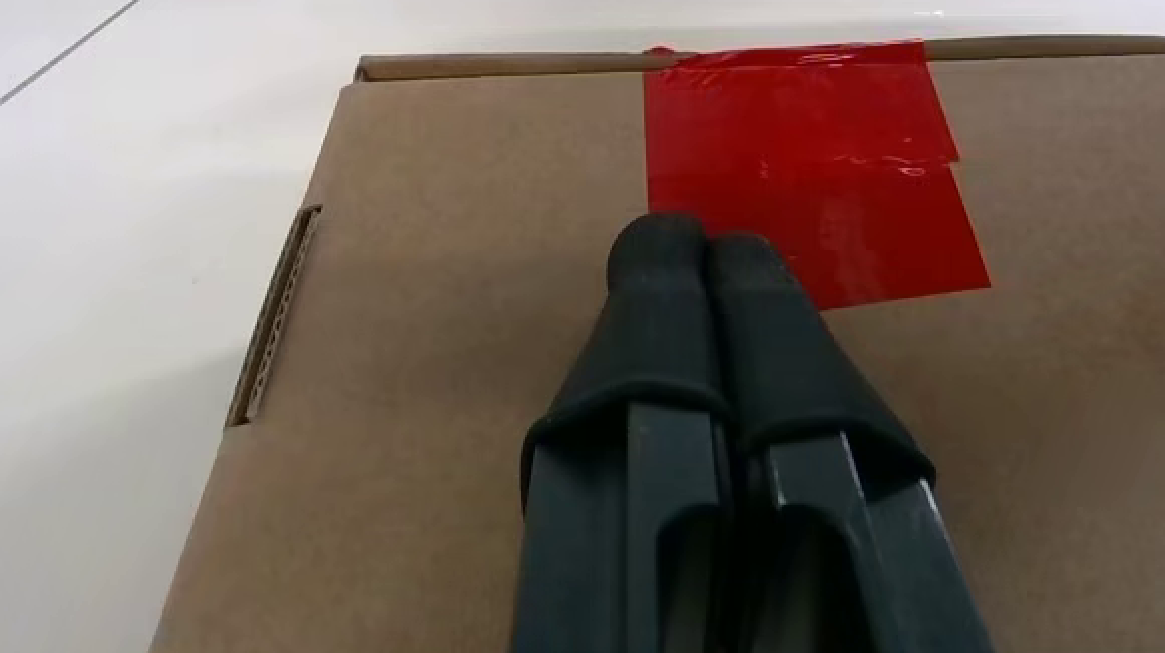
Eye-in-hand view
the red tape_width (cm): 4.5
farther object (the red tape | the box): red tape
